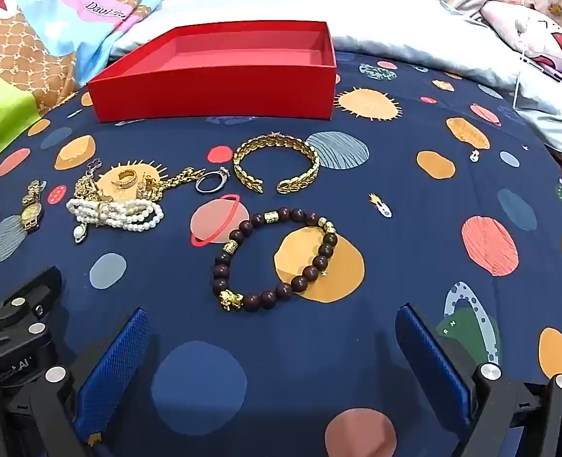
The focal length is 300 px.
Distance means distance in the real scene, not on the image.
As the crow flies, the spot at [396, 5] to the spot at [349, 275] is 101.8 centimetres.
From the lens, the spot at [56, 287] is about 13.1 centimetres away.
Of the pair the spot at [95, 63] and the spot at [69, 113], the one farther out is the spot at [95, 63].
From the lens, the spot at [396, 5] is about 74.3 centimetres away.
The distance from the camera to the spot at [278, 418] comes out to 10.5 centimetres.
The depth of the spot at [349, 275] is 15.0 centimetres.
From where the picture was taken, the spot at [211, 358] is about 12.2 centimetres away.
